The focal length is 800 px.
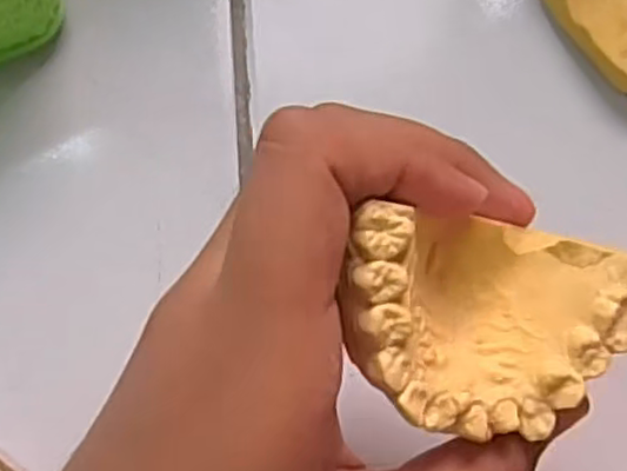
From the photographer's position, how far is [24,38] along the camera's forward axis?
9.39 inches

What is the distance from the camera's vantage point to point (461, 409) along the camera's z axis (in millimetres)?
149

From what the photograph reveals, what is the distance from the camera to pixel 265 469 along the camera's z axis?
0.426 feet

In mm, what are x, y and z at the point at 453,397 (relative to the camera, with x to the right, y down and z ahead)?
(26, 30, 149)

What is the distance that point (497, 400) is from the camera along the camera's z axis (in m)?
0.153

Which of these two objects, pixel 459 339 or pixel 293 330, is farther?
pixel 459 339

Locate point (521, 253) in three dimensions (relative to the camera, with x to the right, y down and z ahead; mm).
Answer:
(43, 4, 166)

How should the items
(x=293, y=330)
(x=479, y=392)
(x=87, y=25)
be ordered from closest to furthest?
(x=293, y=330), (x=479, y=392), (x=87, y=25)

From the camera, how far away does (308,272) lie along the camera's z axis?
0.130 m

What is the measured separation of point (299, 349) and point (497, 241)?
56mm

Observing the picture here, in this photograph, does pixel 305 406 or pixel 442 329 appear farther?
pixel 442 329

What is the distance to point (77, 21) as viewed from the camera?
31.8cm

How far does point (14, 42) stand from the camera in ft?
0.784

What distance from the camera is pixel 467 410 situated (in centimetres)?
15.0

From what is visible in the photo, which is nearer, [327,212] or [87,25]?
[327,212]

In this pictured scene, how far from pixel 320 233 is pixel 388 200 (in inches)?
0.73

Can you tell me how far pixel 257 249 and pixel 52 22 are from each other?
14.7cm

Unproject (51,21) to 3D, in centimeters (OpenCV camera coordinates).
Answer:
(-8.0, -6.5, 24.1)

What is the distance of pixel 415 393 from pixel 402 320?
0.045 ft

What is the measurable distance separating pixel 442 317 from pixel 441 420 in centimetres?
2.2

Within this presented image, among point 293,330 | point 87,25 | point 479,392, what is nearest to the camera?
point 293,330

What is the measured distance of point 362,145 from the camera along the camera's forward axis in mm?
136

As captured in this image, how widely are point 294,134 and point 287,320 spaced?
0.031 metres
